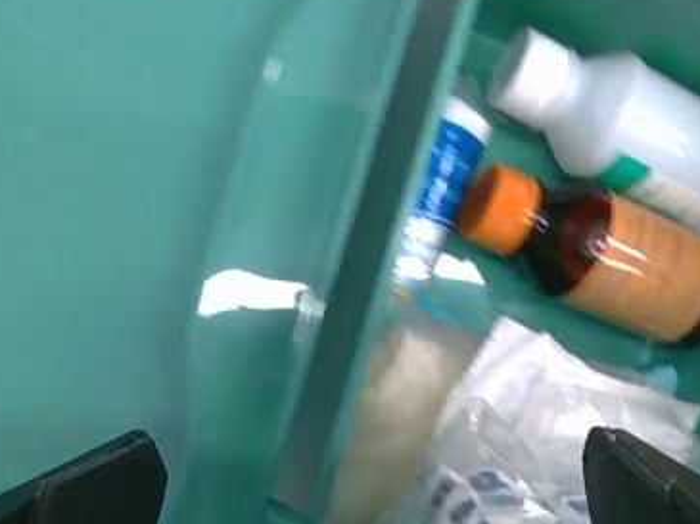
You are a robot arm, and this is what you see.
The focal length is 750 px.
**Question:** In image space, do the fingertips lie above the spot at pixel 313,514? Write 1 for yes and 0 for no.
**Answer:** 1

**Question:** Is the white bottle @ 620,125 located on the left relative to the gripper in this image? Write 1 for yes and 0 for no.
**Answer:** 0

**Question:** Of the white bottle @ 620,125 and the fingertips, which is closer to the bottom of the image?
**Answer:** the fingertips

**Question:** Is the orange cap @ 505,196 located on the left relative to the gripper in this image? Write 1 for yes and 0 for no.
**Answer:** 0

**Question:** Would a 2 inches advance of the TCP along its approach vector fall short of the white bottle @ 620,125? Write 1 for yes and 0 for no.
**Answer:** 1

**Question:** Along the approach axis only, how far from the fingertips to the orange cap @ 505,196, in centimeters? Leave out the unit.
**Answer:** 11.9

